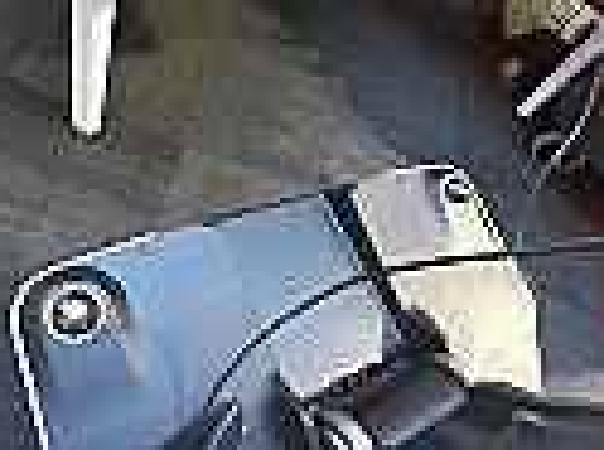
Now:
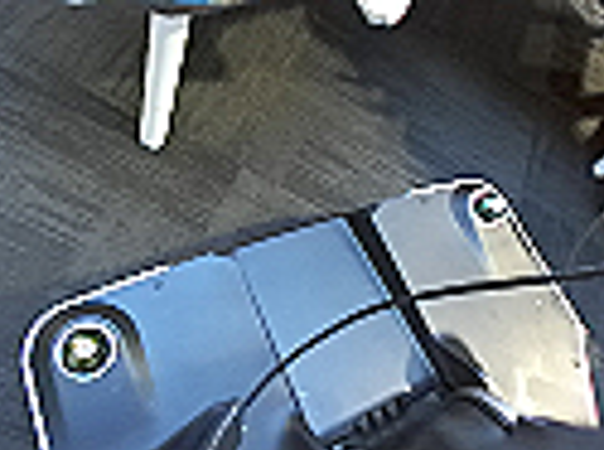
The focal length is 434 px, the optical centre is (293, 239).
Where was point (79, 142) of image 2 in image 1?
[6, 135]
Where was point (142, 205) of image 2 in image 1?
[87, 195]
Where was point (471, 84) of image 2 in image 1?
[403, 35]
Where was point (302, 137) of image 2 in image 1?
[244, 106]
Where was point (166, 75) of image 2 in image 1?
[95, 55]
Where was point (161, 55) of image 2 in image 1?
[88, 35]
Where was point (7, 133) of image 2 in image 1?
out of view
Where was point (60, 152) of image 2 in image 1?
out of view
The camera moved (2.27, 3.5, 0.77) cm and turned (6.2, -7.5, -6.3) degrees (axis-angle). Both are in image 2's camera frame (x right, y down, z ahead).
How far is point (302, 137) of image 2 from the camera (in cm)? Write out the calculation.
Match in image 1: (244, 106)
Lens distortion: small
Without the rotation = (244, 106) rotated by (-6.2, 7.5, 6.3) degrees = (313, 155)
Shift in y = 155 − 137 = 18 px
Pixels from centre = 155 − 239 = -84 px
Depth = (focal length × move down − pixels from centre × move ahead) / shift = (434 × 3.5 − (-84) × 0.77) / 18 = (1519 − (-64.68)) / 18 = 1583.68 / 18 = 88.0 cm
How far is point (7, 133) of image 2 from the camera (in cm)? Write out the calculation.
Match in image 1: out of view, so can't triangulate
Estimated depth ≈ 69.9 cm
